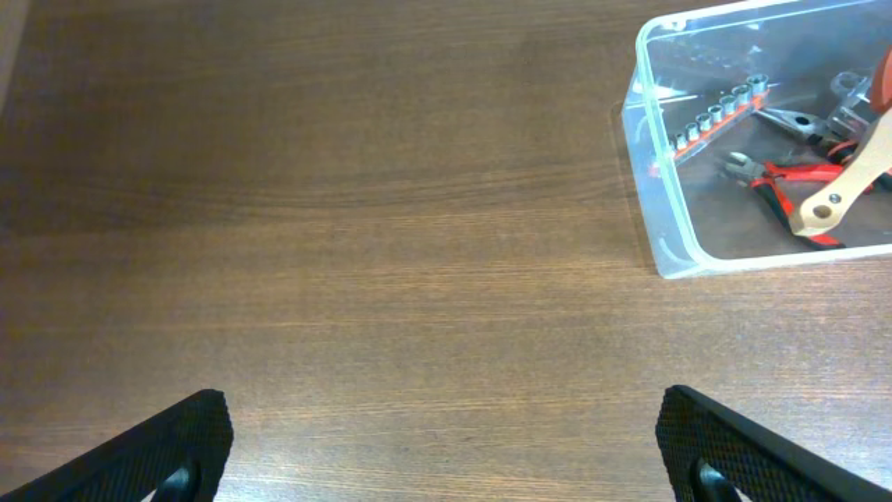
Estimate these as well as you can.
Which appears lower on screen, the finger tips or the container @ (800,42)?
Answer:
The finger tips are lower in the photo.
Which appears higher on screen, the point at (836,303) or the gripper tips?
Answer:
In the picture, the point at (836,303) appears higher than the gripper tips.
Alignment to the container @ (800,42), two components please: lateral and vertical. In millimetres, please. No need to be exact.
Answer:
273 millimetres right and 65 millimetres up to line up with the container @ (800,42).
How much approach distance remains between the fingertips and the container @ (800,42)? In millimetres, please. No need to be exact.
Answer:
Roughly 312 millimetres.
